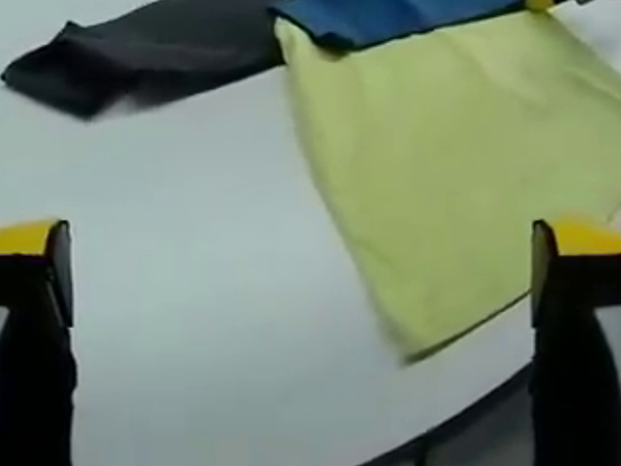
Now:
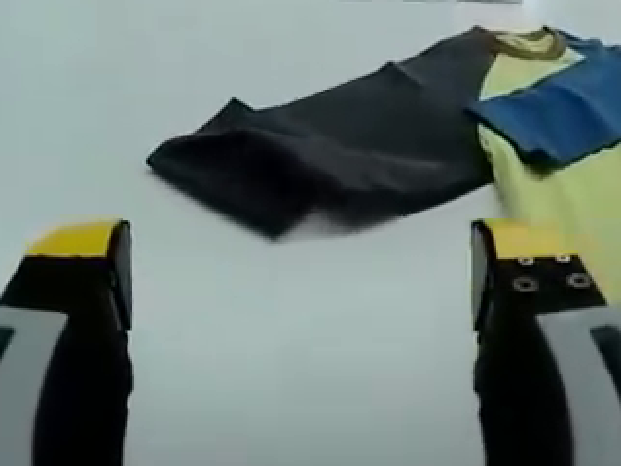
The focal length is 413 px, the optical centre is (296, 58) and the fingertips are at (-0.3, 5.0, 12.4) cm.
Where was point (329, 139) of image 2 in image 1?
[141, 40]
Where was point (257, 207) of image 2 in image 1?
[78, 98]
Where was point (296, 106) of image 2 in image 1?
[120, 20]
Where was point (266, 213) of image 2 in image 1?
[84, 101]
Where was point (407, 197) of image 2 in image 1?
[203, 80]
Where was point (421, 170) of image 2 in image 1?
[217, 57]
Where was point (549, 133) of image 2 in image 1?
[354, 22]
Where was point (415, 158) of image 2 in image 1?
[214, 49]
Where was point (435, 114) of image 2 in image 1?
[239, 13]
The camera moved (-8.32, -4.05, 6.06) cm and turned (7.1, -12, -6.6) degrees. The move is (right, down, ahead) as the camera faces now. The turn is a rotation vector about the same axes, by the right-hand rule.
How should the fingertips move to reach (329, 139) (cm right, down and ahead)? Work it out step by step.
In image 1: (141, 40)
Lens distortion: too large to triangulate
Depth ~ 28.9 cm
Right of the camera ~ 2.4 cm
Down from the camera ~ 5.8 cm
Offset = (right, down, depth) - fingertips = (2.4, 5.8, 28.9) - (-0.3, 5.0, 12.4) = (2.7, 0.8, 16.5) cm
Would closing now pinch that exact spot? no
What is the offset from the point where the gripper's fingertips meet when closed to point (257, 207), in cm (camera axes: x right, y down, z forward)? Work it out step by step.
In image 1: (78, 98)
Lens distortion: too large to triangulate
Depth ~ 24.0 cm
Right of the camera ~ -2.4 cm
Down from the camera ~ 9.1 cm
Offset = (right, down, depth) - fingertips = (-2.4, 9.1, 24.0) - (-0.3, 5.0, 12.4) = (-2.1, 4.1, 11.6) cm
Would closing now pinch that exact spot? no
